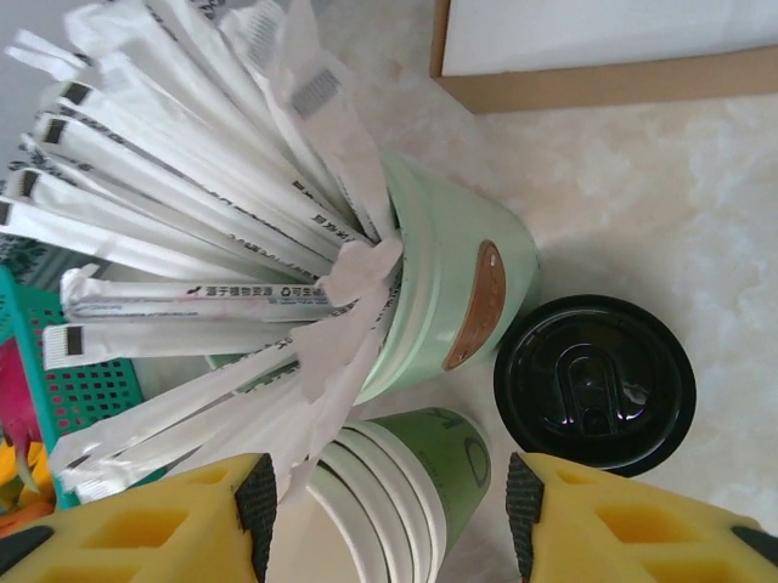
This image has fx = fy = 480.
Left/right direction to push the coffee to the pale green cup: left.
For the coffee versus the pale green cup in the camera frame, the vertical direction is down.
